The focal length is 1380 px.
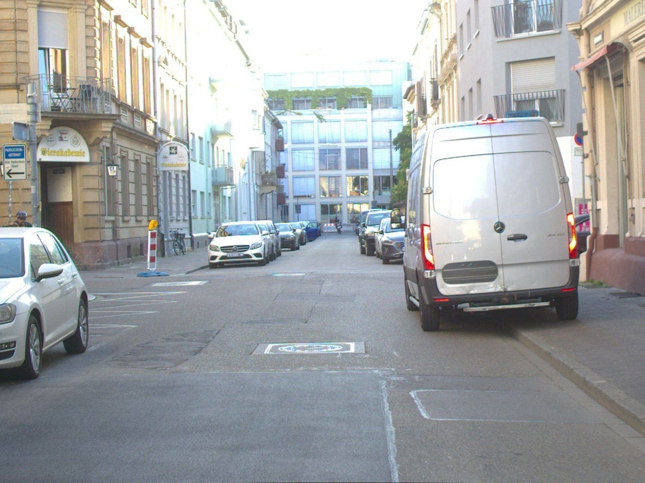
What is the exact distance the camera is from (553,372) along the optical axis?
1328cm

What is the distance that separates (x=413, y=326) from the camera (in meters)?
18.5

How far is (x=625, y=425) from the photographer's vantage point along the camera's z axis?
10.1 meters

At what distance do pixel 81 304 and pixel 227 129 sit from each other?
61.1 m

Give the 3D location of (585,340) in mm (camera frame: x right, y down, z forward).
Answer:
(2914, 1086, 15252)

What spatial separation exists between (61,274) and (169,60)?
41.1 meters

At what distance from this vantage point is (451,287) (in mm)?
16951

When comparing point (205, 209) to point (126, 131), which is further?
point (205, 209)

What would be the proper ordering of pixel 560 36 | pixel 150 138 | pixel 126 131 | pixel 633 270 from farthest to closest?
pixel 150 138, pixel 126 131, pixel 560 36, pixel 633 270

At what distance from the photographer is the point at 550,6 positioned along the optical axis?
3951 centimetres

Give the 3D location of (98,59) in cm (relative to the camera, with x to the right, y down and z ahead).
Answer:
(-653, -529, 4043)

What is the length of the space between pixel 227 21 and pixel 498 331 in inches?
2456

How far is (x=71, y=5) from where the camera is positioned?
3991 cm

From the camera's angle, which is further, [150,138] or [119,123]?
[150,138]

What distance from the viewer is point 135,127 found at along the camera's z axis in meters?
44.5

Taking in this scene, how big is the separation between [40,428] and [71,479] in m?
2.14

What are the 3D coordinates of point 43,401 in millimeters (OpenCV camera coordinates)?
(-2306, 1315, 11443)

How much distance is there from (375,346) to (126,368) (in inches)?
123

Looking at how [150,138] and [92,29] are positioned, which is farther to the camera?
[150,138]

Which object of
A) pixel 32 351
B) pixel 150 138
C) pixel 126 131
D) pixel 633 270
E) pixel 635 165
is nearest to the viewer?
pixel 32 351

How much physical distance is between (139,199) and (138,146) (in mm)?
1782

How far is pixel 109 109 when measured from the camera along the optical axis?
4057 cm

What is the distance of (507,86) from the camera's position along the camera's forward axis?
4033cm
